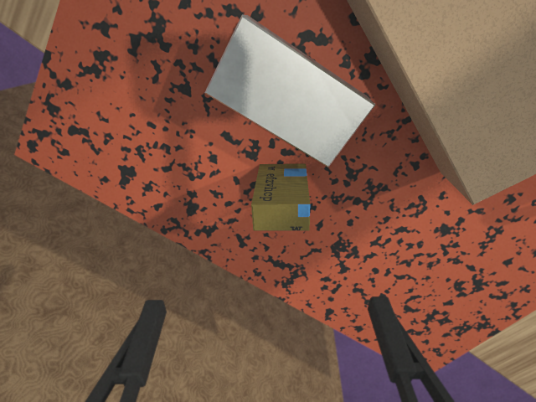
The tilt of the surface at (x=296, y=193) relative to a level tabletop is 90 deg.
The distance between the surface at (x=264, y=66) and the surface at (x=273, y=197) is 65 mm.
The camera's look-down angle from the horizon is 61 deg.
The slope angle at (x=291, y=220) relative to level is 0 deg.
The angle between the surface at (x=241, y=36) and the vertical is 90 deg.
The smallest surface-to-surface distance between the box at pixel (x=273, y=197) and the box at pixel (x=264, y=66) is 12 mm.
